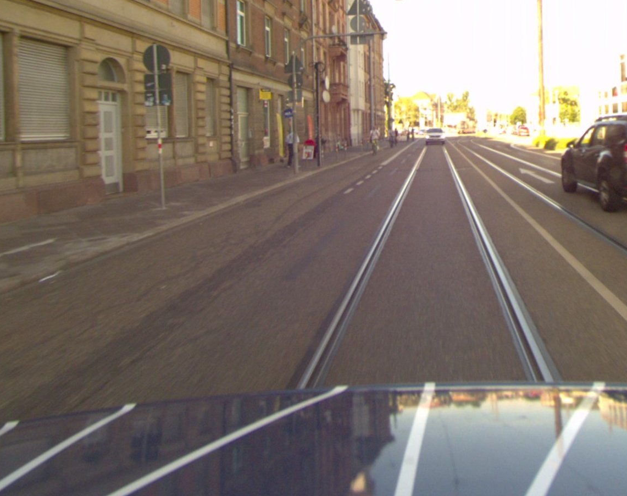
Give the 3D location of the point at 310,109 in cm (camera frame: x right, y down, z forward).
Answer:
(-13, -815, 2961)

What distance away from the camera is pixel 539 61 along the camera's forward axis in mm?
36971

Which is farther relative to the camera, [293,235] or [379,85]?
[379,85]

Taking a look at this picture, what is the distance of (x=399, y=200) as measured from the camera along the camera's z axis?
11.4m

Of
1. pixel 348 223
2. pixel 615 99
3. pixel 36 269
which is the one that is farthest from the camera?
pixel 615 99

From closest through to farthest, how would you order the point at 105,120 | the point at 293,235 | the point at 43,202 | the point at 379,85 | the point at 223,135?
1. the point at 293,235
2. the point at 43,202
3. the point at 105,120
4. the point at 223,135
5. the point at 379,85

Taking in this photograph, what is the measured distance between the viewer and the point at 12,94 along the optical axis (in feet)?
33.1

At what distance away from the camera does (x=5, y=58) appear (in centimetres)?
989

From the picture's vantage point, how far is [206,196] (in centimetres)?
1419

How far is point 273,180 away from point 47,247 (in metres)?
8.98

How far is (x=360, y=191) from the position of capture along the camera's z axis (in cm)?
1376

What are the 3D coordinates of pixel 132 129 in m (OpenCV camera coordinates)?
(-4.33, -3.03, 13.48)

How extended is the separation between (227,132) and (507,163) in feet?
36.2

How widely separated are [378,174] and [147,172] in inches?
315

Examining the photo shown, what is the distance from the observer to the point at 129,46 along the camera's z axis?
13.0 meters

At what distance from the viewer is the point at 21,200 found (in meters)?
10.5

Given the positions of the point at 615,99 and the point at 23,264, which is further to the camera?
the point at 615,99

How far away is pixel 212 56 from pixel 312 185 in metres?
5.57

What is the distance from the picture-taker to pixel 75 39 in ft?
37.0

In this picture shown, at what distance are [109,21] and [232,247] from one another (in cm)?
735

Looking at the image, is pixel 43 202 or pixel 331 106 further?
pixel 331 106

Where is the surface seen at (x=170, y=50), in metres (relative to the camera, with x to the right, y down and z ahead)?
(-3.96, -5.62, 14.66)

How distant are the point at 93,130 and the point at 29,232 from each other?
2965mm
